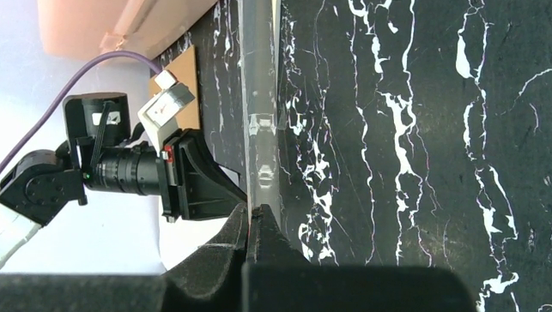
How far is the surface at (129, 309) from where the picture was taken?
(A) 31 mm (B) 269 mm (C) 130 mm (D) 63 mm
(A) 31 mm
What's the depth of the surface at (9, 81) in this frame?
(A) 734 mm (B) 371 mm (C) 1454 mm
(A) 734 mm
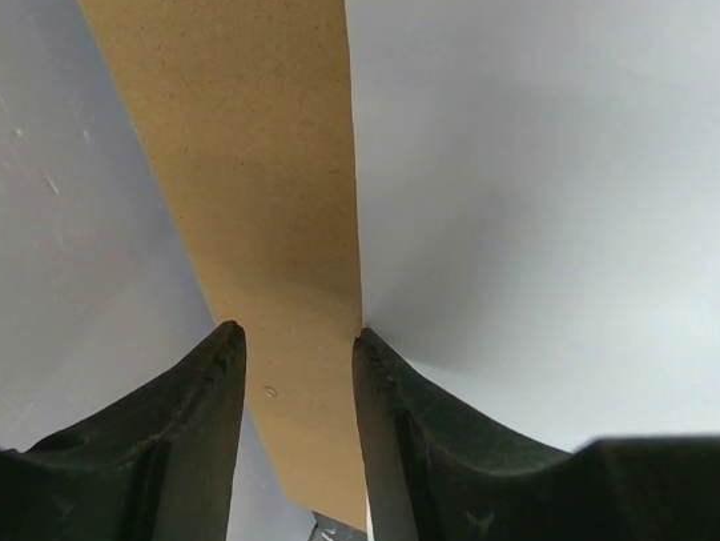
How far is the surface at (12, 200) from where the picture was taken?
(A) 75 mm (B) 123 mm
(B) 123 mm
What's the depth of the surface at (353, 288) in this frame?
(A) 72 mm (B) 500 mm (C) 262 mm (D) 137 mm
(D) 137 mm
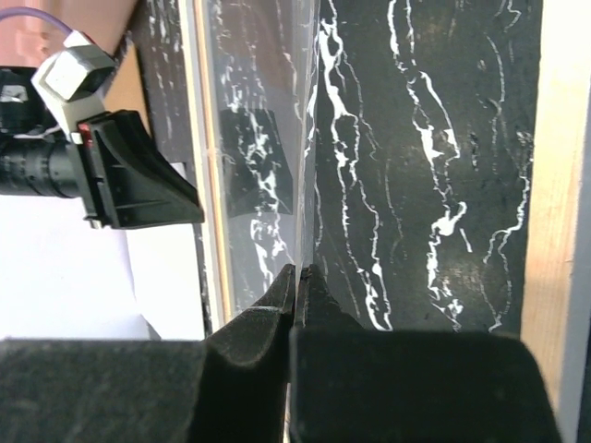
How far is the surface at (548, 256) from where the picture was taken?
(A) 205 mm (B) 137 mm
(B) 137 mm
What's the depth of the surface at (148, 384) in this frame?
(A) 31 mm (B) 20 mm
(A) 31 mm
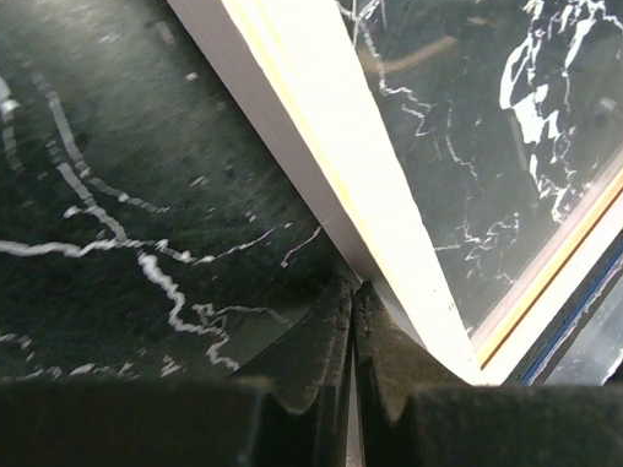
How far is the surface at (540, 99) from where the picture was taken?
(A) 174 mm (B) 82 mm (C) 18 mm (D) 39 mm
(A) 174 mm
What's the depth of the surface at (521, 343) in this frame?
(A) 253 mm (B) 368 mm
(A) 253 mm
